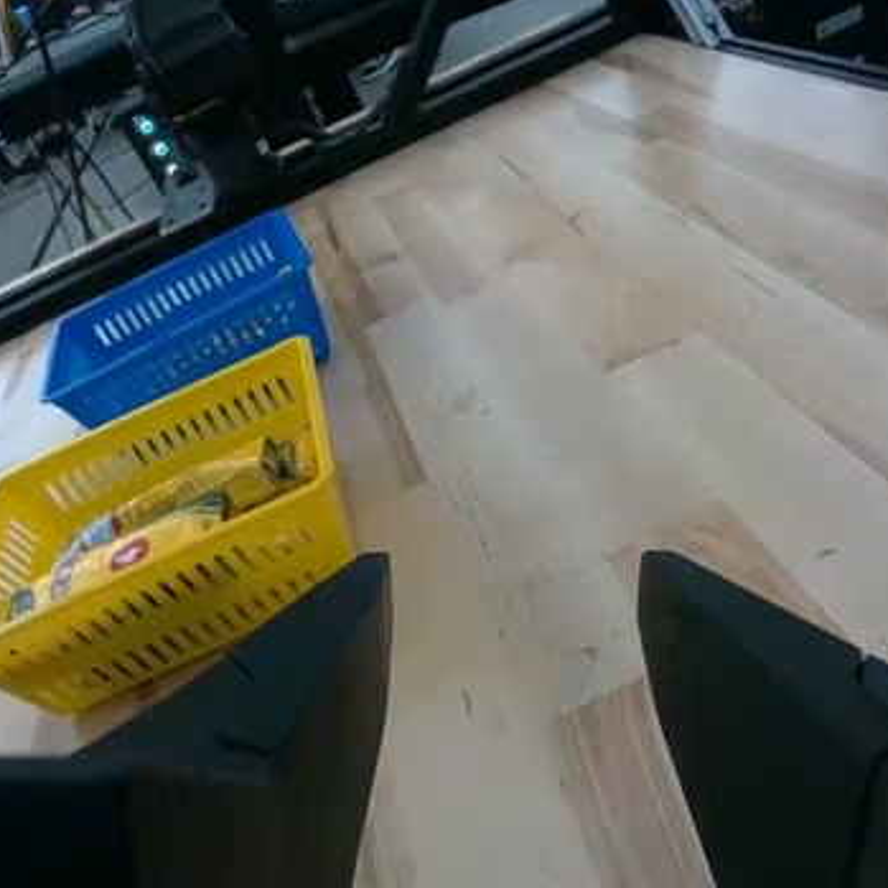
If the blue basket at (146, 352) had to be moved to sit on the centre marker, should it go left or right? Return JSON. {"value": "right"}
Would the horizontal pixel coordinate of the centre be larger than that of the yellow basket at (128, 629)? Return JSON. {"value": "yes"}
